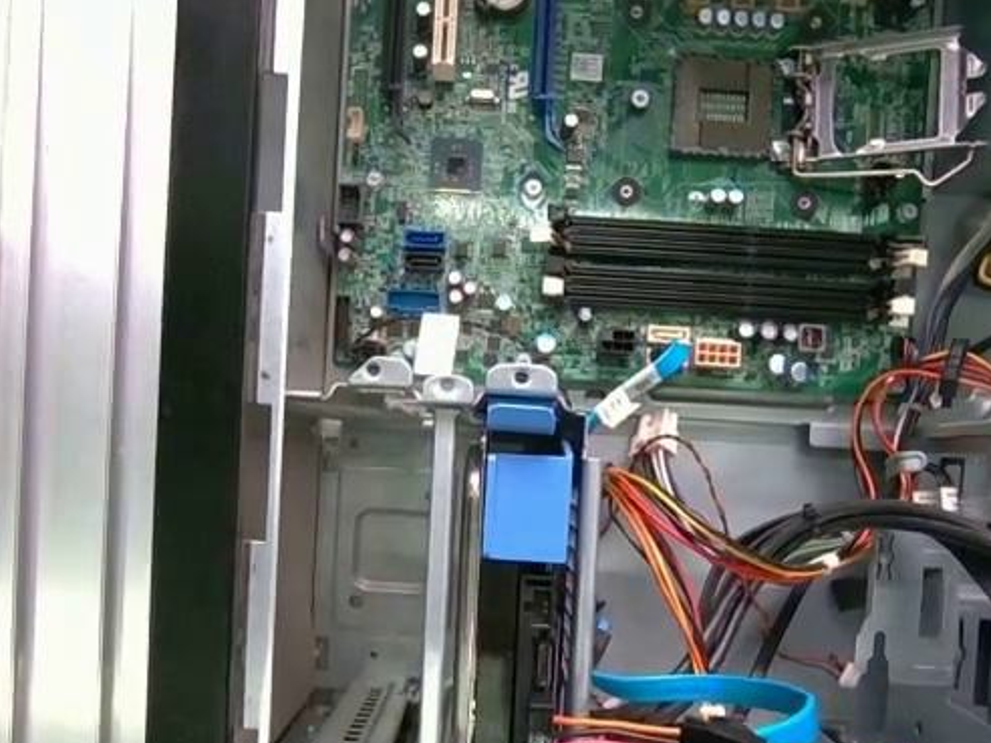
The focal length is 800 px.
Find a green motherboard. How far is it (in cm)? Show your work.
Location: (657, 65)
Opposite edges: (339, 192), (919, 192)
Size in pixels = 919 − 339 = 580 px
Actual size ≈ 24.1 cm
Depth = focal length × actual size / size in pixels = 800 × 24.1 / 580 = 33.2 cm
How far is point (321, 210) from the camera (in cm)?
31.3
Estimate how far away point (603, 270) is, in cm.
32.6
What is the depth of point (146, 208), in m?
0.35
